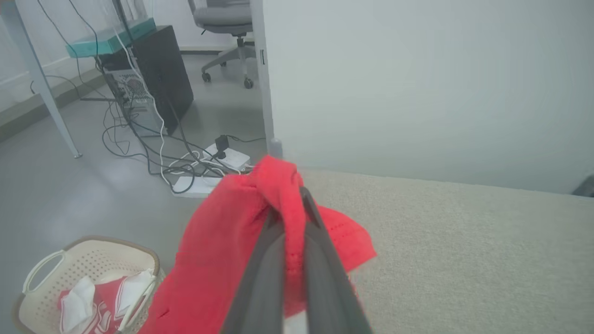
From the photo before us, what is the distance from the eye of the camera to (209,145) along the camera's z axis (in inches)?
49.01

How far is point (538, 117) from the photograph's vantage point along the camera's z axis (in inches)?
21.33

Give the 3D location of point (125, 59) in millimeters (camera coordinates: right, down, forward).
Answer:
(-774, -533, 997)

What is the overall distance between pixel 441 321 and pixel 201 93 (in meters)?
2.01

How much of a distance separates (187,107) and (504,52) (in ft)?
5.39

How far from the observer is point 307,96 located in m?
0.64

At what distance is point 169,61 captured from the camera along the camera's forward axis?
1311 mm

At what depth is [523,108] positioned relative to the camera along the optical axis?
0.54 m

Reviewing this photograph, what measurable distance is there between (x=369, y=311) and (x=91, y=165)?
1451 millimetres

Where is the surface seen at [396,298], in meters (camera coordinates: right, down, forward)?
(0.112, 0.136, 0.251)

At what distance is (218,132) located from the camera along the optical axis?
1.35 meters

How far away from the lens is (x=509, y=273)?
26.3 centimetres

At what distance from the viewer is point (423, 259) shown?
0.931 ft

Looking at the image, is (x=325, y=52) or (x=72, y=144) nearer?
(x=325, y=52)

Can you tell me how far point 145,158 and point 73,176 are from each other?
0.34 m

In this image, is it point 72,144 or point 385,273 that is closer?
point 385,273

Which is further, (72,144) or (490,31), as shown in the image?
(72,144)

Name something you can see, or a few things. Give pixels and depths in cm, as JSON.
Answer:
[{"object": "basket", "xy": [92, 241], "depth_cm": 59.8}, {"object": "floor", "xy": [69, 185], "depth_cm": 102.0}, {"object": "pale wall", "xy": [418, 92], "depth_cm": 56.9}, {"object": "dark computer tower", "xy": [158, 79], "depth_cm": 117.0}]
